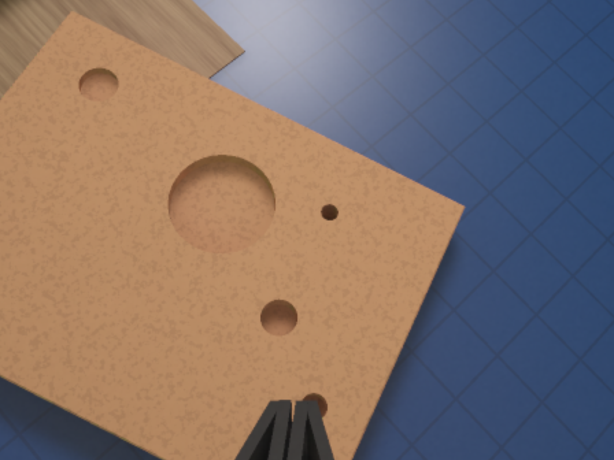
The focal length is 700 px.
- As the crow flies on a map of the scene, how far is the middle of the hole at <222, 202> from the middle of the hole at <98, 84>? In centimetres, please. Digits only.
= 5.7
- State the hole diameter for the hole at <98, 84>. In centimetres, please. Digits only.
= 1.2
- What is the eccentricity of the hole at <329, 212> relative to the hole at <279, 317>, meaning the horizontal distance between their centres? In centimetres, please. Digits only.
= 3.7
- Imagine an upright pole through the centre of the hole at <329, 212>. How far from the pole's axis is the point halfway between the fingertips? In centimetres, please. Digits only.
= 7.3
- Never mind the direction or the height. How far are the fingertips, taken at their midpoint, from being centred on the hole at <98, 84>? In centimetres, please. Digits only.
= 12.8
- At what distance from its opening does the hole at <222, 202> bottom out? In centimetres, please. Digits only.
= 0.6
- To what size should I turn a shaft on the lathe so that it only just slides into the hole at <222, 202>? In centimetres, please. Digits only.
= 3.3
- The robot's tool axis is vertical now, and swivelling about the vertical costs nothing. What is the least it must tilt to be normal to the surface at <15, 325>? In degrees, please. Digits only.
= 0
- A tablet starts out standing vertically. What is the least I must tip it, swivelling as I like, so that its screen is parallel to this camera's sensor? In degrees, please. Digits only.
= 71
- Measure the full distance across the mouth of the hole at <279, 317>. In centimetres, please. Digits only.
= 1.1
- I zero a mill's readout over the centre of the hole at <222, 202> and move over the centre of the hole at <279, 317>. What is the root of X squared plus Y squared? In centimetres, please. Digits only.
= 4.1
